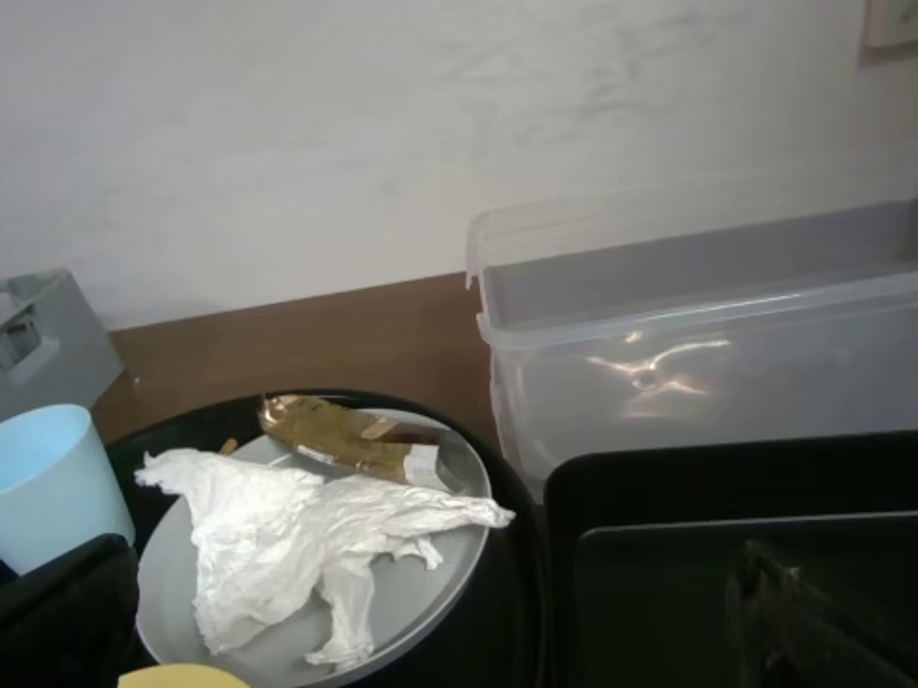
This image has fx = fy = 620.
how far in front of the tool tip is the napkin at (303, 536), along the approach
Use centimetres.
Approximately 19 cm.
Horizontal and vertical move so the jaws point at the black bin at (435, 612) in centimetres?
0 cm right, 15 cm down.
Is the black bin beyond where the jaws end up after a 6 cm advance along their pointing direction? (yes/no)
Yes.
The blue cup, left of the hand or right of it?
Left.
is the wrapper left of the jaws
(yes/no)
Yes.
Camera-to-wrapper range in centimetres?
Approximately 36 cm.
